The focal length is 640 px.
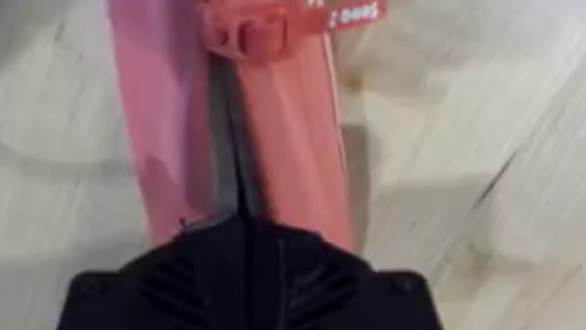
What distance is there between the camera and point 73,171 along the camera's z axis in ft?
0.990

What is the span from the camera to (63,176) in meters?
0.303

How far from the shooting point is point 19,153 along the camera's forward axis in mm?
298

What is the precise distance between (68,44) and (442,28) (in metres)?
0.163

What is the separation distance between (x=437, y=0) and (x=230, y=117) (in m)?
0.121

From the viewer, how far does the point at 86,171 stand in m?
0.302

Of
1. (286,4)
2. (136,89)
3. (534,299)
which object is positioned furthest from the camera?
(534,299)

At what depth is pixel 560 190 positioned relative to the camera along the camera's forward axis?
315mm

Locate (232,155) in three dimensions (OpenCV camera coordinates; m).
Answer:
(-0.020, -0.003, 0.204)

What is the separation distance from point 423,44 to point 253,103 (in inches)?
4.37

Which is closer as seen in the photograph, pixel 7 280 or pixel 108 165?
pixel 108 165

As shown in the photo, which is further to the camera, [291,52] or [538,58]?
[538,58]

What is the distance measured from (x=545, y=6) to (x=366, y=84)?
0.262ft

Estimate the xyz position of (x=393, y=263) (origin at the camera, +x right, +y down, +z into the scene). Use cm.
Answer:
(5.1, 5.0, 32.8)

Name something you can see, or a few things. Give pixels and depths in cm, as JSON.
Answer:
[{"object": "bag", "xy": [270, 99], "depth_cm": 20.4}]

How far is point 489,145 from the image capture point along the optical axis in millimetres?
304

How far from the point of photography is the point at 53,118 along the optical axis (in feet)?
0.955

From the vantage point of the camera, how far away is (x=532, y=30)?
0.283m
